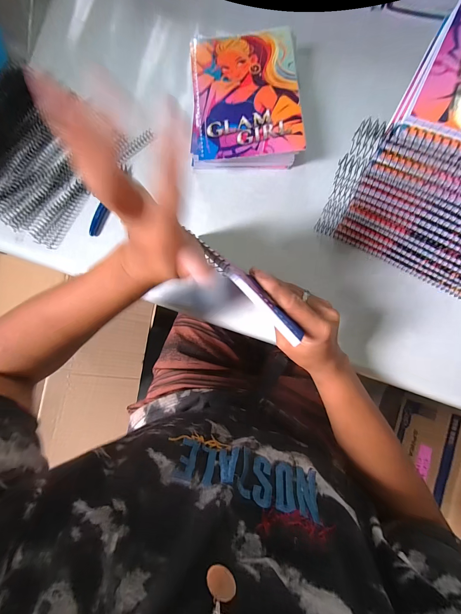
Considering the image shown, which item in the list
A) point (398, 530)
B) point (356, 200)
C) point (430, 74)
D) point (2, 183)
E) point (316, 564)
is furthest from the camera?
point (2, 183)

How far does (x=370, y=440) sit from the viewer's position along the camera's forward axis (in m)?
0.279

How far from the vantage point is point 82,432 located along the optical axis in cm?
51.4

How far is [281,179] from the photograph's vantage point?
0.397m

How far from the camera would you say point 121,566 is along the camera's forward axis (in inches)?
5.71

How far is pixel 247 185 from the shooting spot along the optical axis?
400mm

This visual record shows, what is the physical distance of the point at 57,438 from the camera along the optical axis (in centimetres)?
49.8

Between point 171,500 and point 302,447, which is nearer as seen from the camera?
point 171,500

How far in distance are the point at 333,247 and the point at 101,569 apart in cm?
38.9

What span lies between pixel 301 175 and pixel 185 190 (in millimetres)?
176

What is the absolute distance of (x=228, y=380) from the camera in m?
0.458

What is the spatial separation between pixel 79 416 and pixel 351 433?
0.486 m

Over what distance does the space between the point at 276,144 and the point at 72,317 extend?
331 millimetres

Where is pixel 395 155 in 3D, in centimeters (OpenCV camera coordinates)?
(15.1, -13.9, 24.3)

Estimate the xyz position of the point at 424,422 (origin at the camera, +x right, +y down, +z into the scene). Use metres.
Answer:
(0.567, 0.339, 0.779)

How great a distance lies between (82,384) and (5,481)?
368 mm

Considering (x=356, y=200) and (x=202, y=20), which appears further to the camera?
(x=202, y=20)

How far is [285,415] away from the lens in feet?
1.373

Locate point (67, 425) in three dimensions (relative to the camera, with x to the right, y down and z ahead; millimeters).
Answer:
(-311, 225, 506)

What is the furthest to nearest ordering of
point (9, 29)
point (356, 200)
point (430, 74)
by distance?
point (9, 29) → point (356, 200) → point (430, 74)

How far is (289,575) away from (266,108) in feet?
1.606

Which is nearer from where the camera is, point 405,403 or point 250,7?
point 250,7

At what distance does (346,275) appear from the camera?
0.366m
